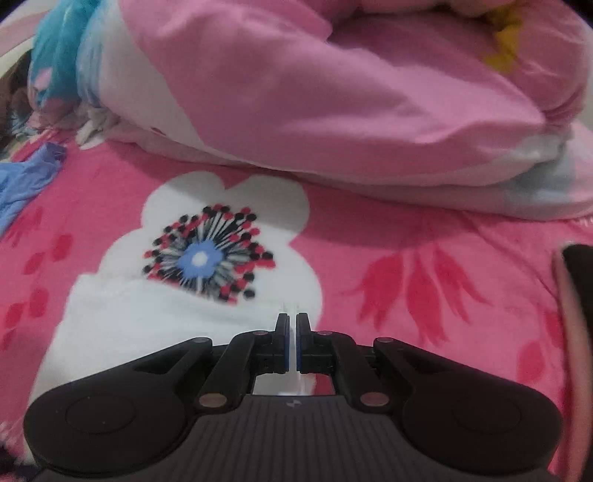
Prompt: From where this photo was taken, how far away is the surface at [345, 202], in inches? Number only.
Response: 10.8

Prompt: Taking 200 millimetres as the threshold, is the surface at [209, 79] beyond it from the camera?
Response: No.

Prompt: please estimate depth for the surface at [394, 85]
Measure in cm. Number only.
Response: 14.2

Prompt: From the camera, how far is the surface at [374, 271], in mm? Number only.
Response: 238

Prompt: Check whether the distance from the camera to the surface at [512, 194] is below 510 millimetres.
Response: Yes.

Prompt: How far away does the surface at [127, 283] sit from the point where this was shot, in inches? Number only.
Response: 8.0

